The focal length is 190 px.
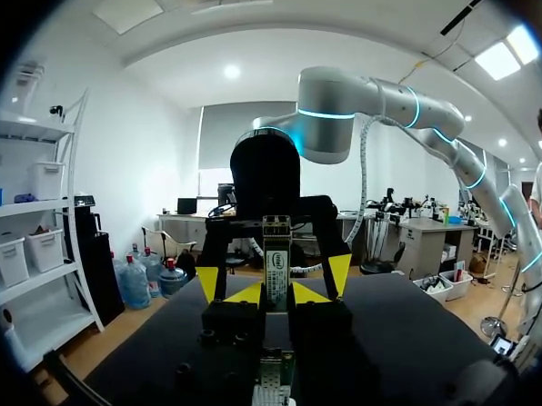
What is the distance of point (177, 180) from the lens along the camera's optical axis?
287.1 centimetres

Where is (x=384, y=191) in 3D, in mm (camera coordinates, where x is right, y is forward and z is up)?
(1761, 2612, 201)

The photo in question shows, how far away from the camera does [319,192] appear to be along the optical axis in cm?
280.1

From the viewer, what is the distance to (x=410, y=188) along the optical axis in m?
2.489

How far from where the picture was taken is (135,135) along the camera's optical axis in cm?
178.3

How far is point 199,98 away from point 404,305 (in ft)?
10.846

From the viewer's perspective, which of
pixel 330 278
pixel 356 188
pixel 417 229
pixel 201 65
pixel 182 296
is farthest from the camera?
pixel 356 188

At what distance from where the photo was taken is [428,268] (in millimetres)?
1342

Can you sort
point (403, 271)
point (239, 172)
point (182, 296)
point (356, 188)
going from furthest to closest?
point (356, 188)
point (403, 271)
point (182, 296)
point (239, 172)

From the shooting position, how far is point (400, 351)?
0.194m

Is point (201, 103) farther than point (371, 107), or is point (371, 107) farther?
point (201, 103)

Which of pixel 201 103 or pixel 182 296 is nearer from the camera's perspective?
pixel 182 296

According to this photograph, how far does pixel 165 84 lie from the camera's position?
6.375 ft

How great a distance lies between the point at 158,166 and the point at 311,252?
2.543 metres

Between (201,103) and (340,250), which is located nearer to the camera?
(340,250)

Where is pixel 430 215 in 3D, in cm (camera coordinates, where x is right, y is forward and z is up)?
(240.6, 214.4, -16.2)

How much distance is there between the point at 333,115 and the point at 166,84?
107.17 inches

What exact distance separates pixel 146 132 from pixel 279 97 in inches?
79.80

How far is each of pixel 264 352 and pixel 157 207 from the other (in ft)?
9.094

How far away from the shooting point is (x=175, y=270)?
4.477 ft

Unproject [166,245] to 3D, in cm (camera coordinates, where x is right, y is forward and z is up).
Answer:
(-108.5, 174.4, -43.2)

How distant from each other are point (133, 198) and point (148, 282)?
1027 millimetres

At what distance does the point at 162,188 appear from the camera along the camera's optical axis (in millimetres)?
2460
